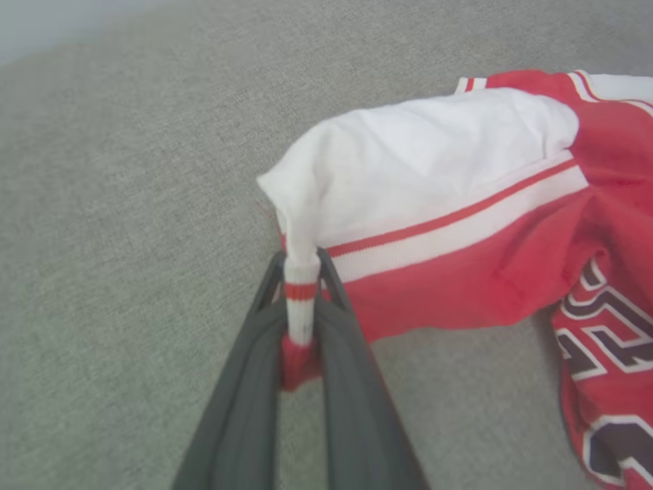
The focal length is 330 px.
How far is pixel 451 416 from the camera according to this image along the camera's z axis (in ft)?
0.485

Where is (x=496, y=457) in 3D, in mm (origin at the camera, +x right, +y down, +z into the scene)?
(74, 94, 146)

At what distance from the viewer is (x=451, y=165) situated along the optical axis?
12.6 cm

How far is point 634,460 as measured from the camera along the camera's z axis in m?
0.123

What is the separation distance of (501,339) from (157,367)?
15.9cm

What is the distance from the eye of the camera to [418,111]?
126 millimetres

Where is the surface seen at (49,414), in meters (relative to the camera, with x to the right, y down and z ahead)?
(-0.118, 0.073, 0.134)

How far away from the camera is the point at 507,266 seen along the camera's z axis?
0.139m

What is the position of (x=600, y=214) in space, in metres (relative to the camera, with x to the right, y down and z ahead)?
(0.117, -0.013, 0.140)

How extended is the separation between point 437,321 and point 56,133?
23.6cm

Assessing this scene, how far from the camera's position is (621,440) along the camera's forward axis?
0.127 m

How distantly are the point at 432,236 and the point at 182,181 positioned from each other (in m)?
0.132

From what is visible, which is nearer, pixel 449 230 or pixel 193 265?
pixel 449 230

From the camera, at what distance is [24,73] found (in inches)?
8.28

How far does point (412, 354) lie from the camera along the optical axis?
0.506ft

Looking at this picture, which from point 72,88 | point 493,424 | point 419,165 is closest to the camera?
point 419,165

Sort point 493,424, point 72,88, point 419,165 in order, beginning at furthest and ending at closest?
point 72,88 → point 493,424 → point 419,165

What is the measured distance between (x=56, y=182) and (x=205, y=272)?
10.4 centimetres

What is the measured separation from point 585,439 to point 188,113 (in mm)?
262

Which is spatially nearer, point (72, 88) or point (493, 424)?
point (493, 424)

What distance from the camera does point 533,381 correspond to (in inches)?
6.16

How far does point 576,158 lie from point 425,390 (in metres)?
0.133

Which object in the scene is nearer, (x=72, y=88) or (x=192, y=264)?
(x=192, y=264)
